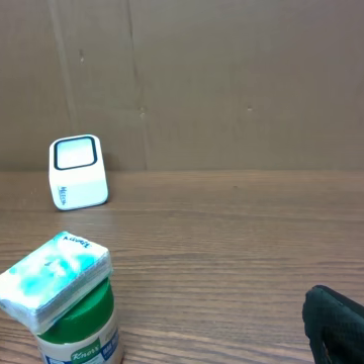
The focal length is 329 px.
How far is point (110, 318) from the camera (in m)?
0.25
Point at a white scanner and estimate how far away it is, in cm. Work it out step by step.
Location: (77, 172)
Edges: (49, 177), (104, 167)
Apparent size = sqrt((104 - 49)^2 + (177 - 167)^2) = 56 px
Actual size ≈ 8.8 cm
Distance from the camera = focal length * actual size / apparent size = 329 * 8.8 / 56 = 51.7 cm
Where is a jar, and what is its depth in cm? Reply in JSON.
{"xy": [85, 324], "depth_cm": 23.1}
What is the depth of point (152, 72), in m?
0.58
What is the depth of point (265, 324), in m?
0.30
